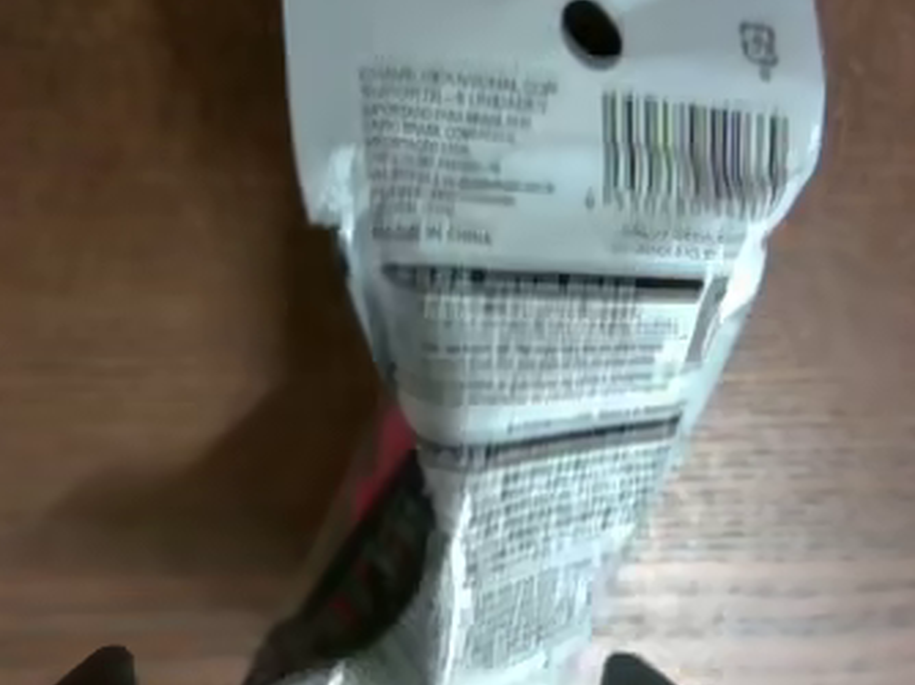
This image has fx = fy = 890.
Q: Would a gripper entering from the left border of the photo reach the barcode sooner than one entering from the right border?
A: no
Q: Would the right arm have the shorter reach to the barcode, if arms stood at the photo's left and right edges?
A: yes
